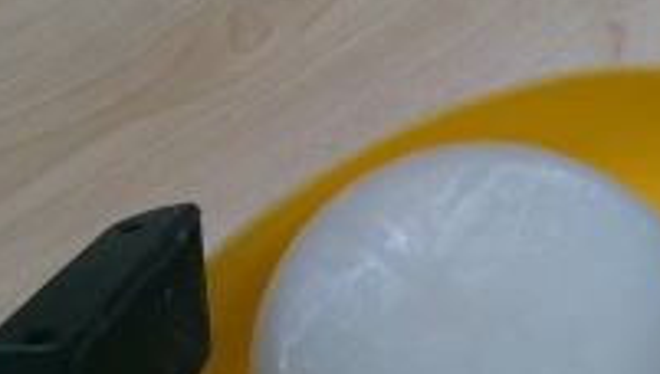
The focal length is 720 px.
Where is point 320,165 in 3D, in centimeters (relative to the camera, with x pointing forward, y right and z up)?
(17.3, -0.2, 0.5)

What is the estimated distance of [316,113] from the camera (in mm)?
180

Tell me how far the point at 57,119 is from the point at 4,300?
47mm

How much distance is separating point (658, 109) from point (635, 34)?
0.086 m

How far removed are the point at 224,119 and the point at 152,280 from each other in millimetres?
105

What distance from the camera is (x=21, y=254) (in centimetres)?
17.0

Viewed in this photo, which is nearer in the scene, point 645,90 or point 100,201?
point 645,90

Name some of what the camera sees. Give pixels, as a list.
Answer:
- white ball (490,362)

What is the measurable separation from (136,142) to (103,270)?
0.106m

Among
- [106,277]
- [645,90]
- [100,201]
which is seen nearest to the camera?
[106,277]

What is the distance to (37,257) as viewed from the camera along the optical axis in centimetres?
17.0

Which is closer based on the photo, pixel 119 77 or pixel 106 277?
pixel 106 277

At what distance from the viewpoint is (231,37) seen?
0.193m

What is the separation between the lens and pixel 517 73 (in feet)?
0.589

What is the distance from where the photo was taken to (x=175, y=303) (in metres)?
0.086

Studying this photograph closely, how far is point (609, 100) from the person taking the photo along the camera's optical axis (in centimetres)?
11.1

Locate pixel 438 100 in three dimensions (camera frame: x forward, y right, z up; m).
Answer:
(0.178, 0.027, 0.022)

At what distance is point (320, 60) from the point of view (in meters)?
0.187
